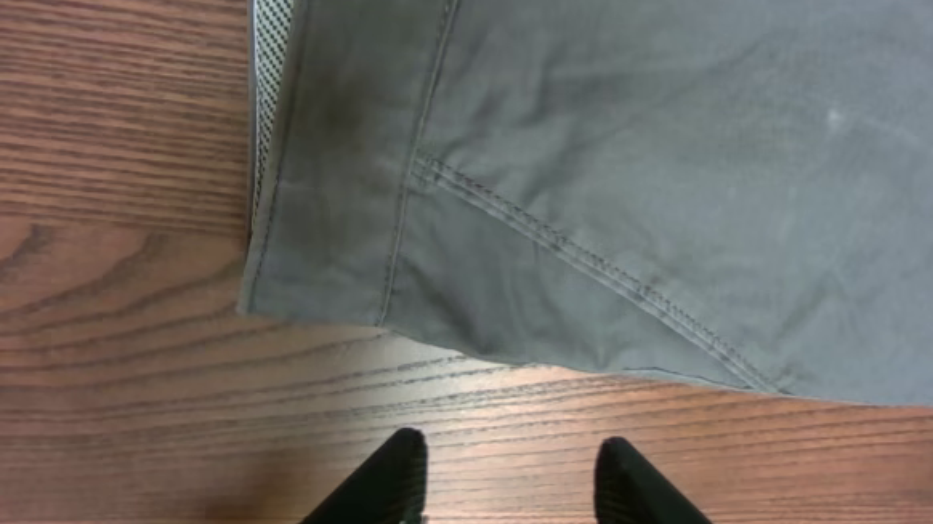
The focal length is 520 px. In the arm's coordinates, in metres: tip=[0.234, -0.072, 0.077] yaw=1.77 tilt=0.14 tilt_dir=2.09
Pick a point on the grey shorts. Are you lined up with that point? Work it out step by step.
Grey shorts: at (675, 181)
Where the gripper would land: (478, 272)
Error right in the picture ≈ 0.065 m
Error up in the picture ≈ 0.029 m
Picture right, in the arm's axes = (cos(yaw), sin(yaw)) = (cos(1.77), sin(1.77)) = (-0.198, 0.980)
Picture up, in the arm's axes = (-sin(yaw), cos(yaw)) = (-0.980, -0.198)
Move = error right × picture right + error up × picture up = 0.065 × (-0.198, 0.980) + 0.029 × (-0.980, -0.198) = (-0.041, 0.058) m
Goal = tip + move = (0.234, -0.072) + (-0.041, 0.058) = (0.193, -0.014) m
Length of the move = √((-0.041)² + 0.058²) = 0.071 m
Lined up (within 0.02 m)? 0.071 ≥ 0.02, so no
